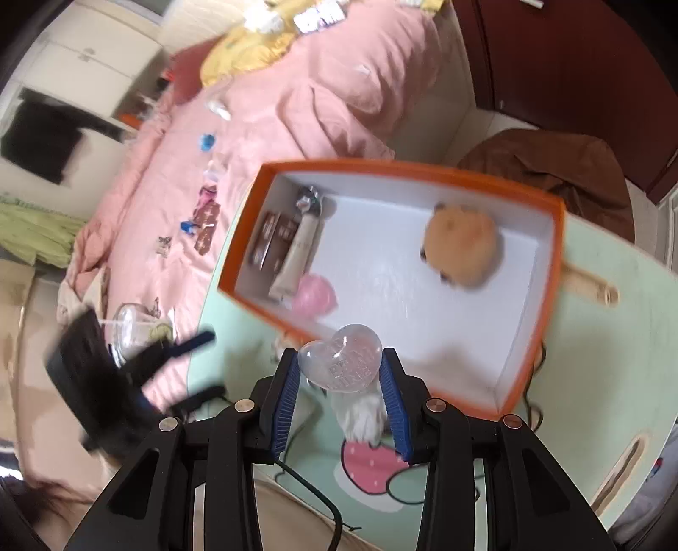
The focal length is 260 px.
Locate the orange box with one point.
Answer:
(529, 329)

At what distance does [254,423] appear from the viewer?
0.242ft

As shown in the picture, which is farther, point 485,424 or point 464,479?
point 485,424

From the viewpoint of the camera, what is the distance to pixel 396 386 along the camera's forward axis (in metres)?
0.09

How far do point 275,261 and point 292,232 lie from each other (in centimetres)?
3.1

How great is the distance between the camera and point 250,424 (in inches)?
2.87

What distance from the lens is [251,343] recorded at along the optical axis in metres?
0.26

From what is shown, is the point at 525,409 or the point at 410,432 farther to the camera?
the point at 525,409

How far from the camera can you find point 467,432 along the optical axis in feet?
0.20

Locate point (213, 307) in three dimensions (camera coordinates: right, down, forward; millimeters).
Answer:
(-155, 22, 291)

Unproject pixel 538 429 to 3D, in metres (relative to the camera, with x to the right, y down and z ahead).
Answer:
(0.137, 0.097, 0.121)

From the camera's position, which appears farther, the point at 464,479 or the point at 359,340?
the point at 359,340

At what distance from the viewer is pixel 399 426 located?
7.7cm

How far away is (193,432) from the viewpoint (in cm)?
6.4

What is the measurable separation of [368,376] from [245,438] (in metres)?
0.06

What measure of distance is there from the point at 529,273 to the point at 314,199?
191 mm

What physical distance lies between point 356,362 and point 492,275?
0.12m

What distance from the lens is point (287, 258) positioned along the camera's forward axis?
0.763ft
